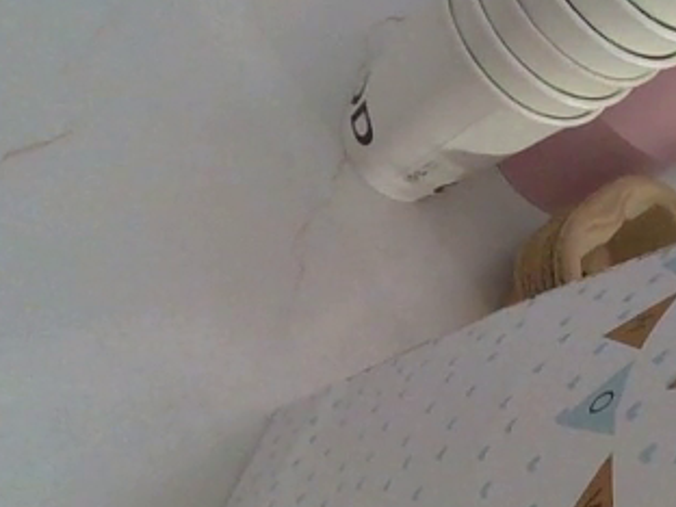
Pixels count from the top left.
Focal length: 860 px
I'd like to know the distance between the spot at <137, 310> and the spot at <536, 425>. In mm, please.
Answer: 215 millimeters
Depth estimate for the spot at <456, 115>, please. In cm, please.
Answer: 34.4 centimeters
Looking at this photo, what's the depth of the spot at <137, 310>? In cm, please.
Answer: 34.1 centimeters
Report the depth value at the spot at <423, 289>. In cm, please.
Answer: 40.7 centimeters
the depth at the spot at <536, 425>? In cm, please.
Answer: 15.9 centimeters
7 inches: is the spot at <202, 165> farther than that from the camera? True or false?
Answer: true
